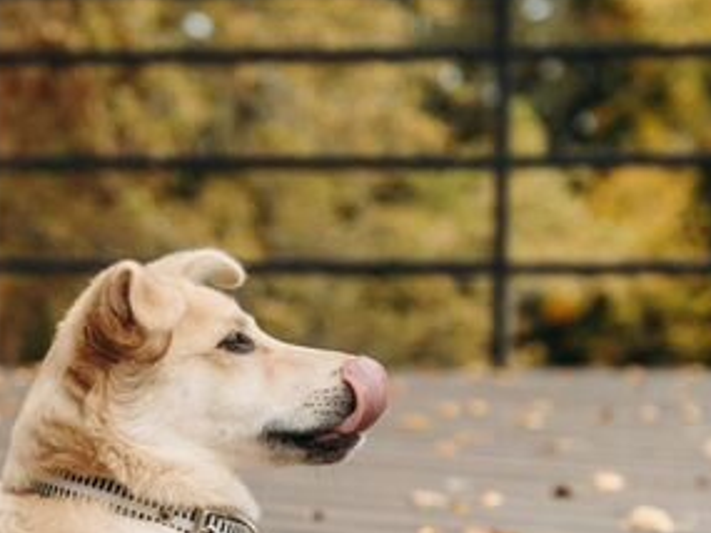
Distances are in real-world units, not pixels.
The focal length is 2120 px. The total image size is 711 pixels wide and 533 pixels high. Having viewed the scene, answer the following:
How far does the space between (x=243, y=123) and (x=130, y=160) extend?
8.47m

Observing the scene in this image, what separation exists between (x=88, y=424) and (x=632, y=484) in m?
2.99

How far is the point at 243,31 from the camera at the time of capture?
53.9 ft

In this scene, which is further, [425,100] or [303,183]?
[425,100]

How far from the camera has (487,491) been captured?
16.4ft

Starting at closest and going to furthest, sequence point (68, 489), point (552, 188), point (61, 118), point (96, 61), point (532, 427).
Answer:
point (68, 489) → point (532, 427) → point (96, 61) → point (61, 118) → point (552, 188)

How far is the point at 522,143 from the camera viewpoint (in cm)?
2136

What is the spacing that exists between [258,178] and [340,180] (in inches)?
46.5

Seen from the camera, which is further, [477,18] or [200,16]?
[477,18]

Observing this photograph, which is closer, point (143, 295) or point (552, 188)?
point (143, 295)

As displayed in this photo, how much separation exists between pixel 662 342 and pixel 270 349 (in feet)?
62.4

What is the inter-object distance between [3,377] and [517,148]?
13500 millimetres

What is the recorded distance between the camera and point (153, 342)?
7.80 feet

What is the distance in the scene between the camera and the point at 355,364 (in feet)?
8.07

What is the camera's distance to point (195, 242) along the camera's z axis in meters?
16.3

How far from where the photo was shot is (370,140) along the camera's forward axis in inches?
687

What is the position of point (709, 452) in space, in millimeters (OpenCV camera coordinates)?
(962, 505, 5749)

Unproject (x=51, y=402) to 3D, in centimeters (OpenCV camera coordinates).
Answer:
(-34, 15, 237)

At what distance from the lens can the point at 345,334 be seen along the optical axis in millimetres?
17492

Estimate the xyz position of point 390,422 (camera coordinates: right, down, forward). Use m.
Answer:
(0.11, 0.47, 6.45)

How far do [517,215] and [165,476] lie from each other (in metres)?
17.9

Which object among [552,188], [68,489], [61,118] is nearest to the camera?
[68,489]

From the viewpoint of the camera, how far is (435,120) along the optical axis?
20.1 metres
